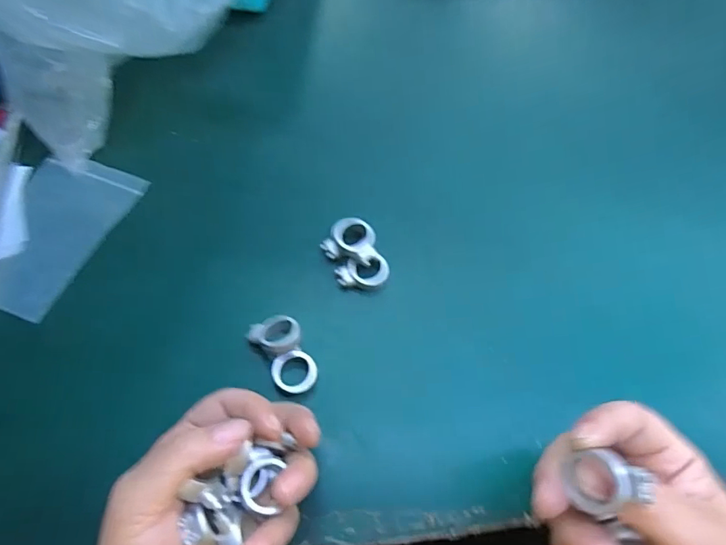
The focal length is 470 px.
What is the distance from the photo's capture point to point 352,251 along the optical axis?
31.8cm

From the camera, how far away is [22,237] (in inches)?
12.86

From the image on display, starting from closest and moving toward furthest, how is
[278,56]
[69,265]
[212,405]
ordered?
[212,405], [69,265], [278,56]

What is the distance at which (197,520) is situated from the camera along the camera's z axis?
0.683 feet

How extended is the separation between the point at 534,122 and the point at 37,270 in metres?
0.460

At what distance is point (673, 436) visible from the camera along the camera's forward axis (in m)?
0.223

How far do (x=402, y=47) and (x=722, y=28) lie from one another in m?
0.327

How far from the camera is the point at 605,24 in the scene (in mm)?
494

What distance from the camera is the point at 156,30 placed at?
293 mm

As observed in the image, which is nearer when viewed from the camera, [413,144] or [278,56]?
[278,56]

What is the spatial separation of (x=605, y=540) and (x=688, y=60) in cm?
47.1

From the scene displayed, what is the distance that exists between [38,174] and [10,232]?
0.049m

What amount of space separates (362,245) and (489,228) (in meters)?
0.223

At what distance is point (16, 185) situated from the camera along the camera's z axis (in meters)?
0.338

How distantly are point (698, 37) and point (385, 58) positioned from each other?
0.318 metres

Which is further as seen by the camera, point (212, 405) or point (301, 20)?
point (301, 20)

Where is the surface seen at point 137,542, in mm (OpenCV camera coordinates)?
(-92, 110, 191)

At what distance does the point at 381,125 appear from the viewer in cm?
48.4

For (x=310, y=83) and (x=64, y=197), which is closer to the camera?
(x=64, y=197)

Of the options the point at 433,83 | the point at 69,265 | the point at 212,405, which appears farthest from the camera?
the point at 433,83

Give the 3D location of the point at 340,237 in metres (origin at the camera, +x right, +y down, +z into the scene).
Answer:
(-0.015, -0.024, 0.321)

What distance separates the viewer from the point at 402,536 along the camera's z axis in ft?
0.854

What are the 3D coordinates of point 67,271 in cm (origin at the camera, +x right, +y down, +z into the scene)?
(-19.9, -0.1, 31.7)
